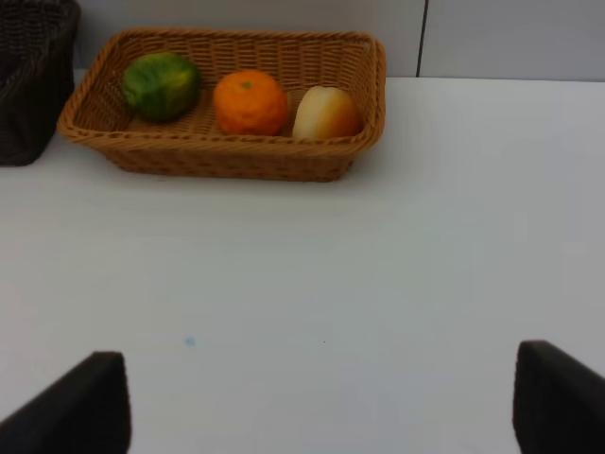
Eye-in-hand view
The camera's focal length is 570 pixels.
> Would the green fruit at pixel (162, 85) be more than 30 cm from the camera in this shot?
Yes
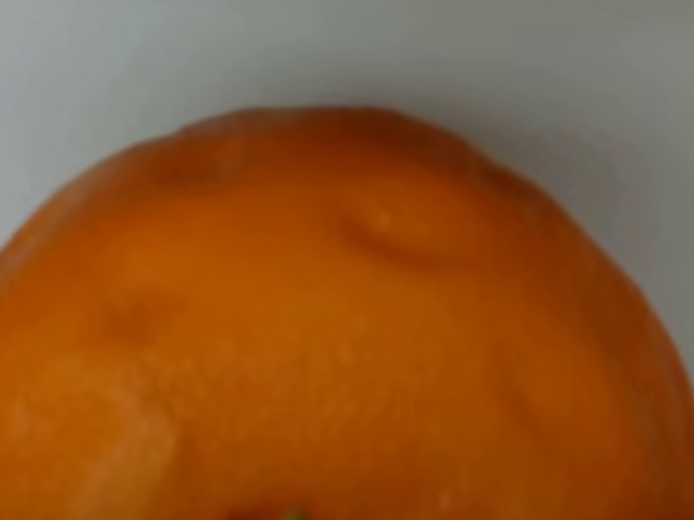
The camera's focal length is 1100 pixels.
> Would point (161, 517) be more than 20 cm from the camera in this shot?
No
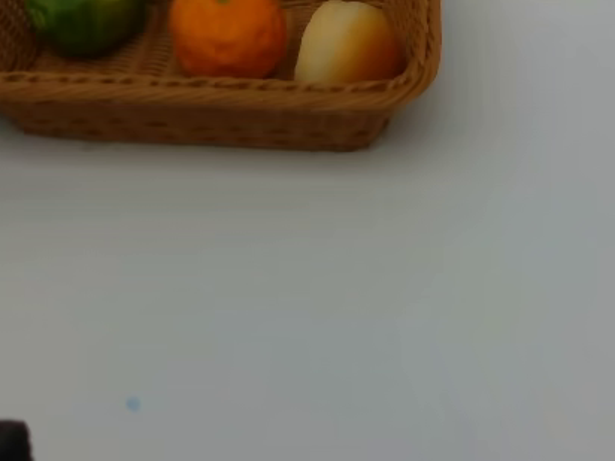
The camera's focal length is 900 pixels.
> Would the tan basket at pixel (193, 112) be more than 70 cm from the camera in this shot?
No
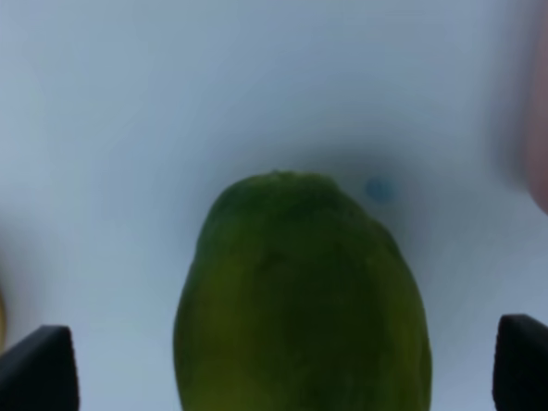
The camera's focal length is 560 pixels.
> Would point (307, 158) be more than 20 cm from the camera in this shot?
No
